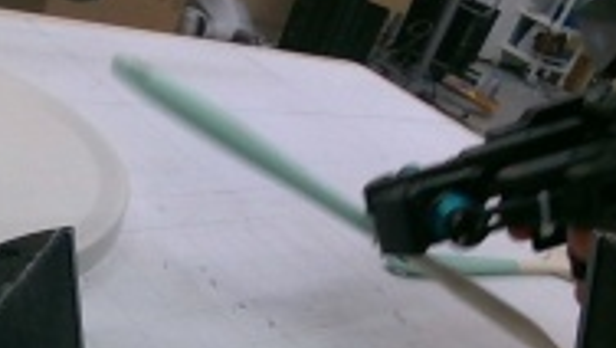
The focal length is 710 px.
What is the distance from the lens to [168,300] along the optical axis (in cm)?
26.9

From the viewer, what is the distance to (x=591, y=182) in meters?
0.25

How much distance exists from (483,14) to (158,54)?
3.51 metres

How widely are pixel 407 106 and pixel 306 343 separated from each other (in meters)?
0.46

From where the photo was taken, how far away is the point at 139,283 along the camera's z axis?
271 millimetres

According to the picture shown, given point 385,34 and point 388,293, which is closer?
point 388,293

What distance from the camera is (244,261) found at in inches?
12.59

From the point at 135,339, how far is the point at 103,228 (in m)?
0.06

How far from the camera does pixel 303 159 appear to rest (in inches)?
18.32

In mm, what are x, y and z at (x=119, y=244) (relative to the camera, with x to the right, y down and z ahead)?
(-78, 29, 289)

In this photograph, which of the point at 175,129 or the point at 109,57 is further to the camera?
the point at 109,57

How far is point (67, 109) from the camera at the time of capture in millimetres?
359

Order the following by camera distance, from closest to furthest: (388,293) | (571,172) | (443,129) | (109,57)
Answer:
1. (571,172)
2. (388,293)
3. (109,57)
4. (443,129)

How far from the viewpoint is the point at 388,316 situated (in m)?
0.33

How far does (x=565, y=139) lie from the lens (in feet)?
0.93

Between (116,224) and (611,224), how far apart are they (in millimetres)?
184

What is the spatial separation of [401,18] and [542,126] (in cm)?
345.6

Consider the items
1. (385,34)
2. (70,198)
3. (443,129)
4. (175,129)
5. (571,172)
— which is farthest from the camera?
(385,34)

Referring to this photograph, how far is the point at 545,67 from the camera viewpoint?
476.6 centimetres

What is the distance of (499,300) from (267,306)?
159 millimetres

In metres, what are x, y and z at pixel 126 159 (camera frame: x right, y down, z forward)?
(-0.094, -0.007, 0.362)

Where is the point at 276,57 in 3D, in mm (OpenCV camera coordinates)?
(-30, -107, 677)

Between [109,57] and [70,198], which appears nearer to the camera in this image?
[70,198]
